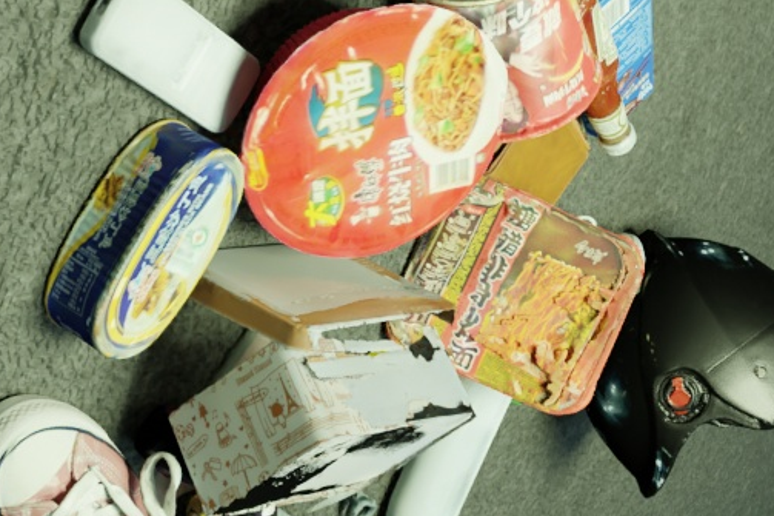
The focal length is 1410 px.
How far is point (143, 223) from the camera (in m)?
0.847
